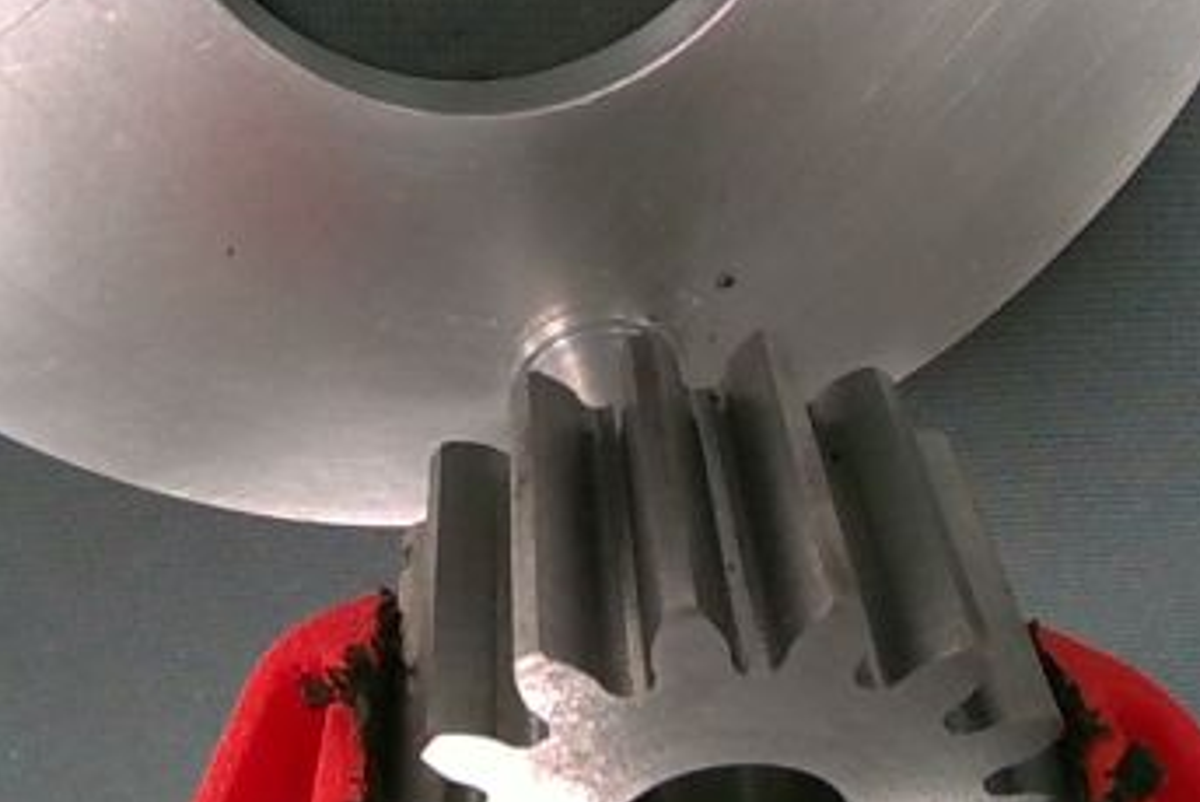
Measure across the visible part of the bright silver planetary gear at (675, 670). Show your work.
True size ≈ 3.7 cm
Opposite edges: (412, 663), (1045, 681)
Apparent size = √((1045 - 412)² + (681 - 663)²) = 633 px
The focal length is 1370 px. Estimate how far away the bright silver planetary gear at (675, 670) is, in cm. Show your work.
Depth = focal length · true size / apparent size = 1370 · 3.7 / 633 = 8.0 cm
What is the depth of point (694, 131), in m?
0.111
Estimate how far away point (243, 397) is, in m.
0.118
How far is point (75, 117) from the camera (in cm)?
10.2
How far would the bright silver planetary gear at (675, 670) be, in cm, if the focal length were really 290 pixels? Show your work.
Depth = focal length · true size / apparent size = 290 · 3.7 / 633 = 1.7 cm
